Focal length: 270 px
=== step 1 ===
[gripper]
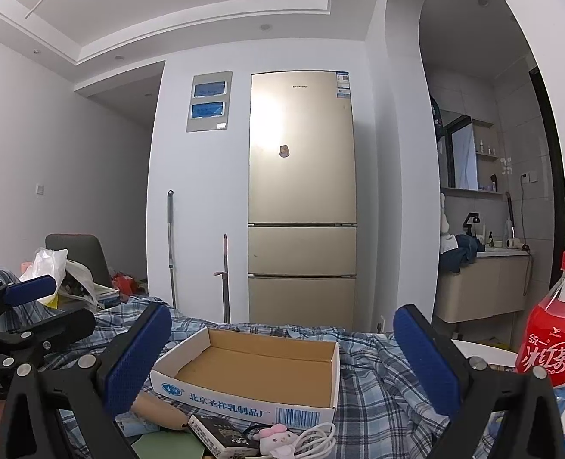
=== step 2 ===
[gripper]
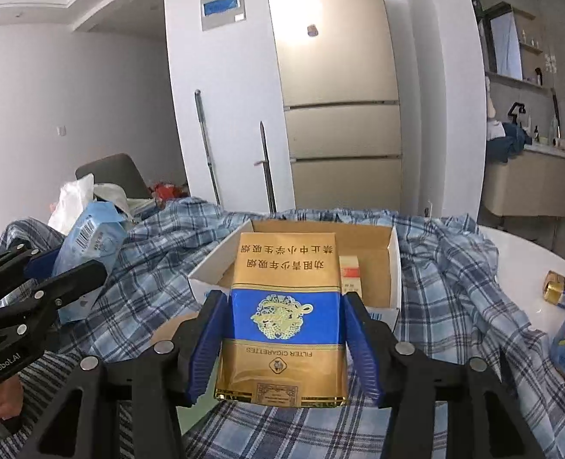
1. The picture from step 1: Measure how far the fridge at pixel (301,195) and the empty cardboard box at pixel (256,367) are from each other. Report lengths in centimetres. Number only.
94.5
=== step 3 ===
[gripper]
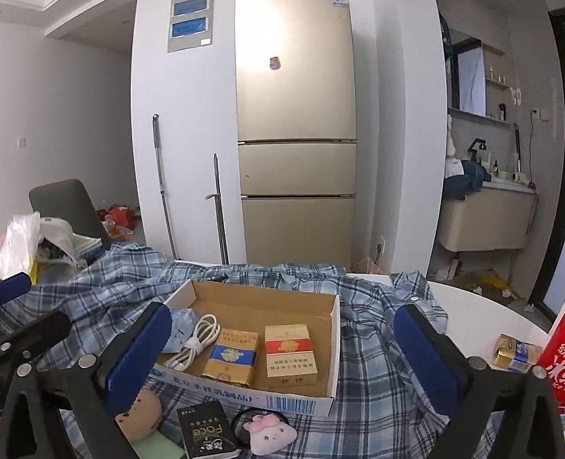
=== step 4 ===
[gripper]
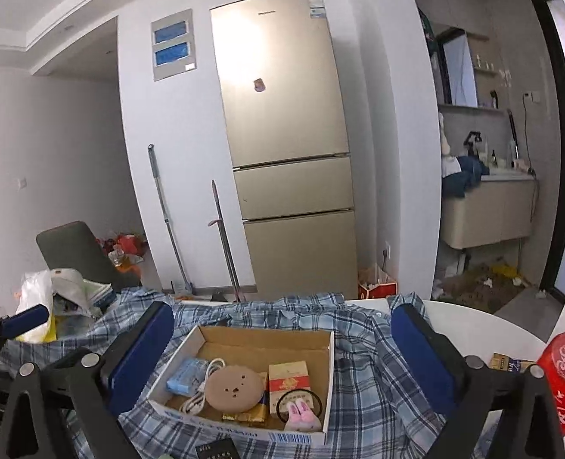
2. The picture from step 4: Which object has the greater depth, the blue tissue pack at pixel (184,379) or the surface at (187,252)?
surface at (187,252)
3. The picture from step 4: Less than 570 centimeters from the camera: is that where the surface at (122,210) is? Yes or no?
yes
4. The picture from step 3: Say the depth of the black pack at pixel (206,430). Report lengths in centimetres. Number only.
18.6
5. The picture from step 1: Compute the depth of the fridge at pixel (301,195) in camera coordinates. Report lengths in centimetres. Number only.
123.9
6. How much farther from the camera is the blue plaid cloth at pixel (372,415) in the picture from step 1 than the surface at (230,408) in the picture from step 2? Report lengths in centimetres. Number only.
7.0
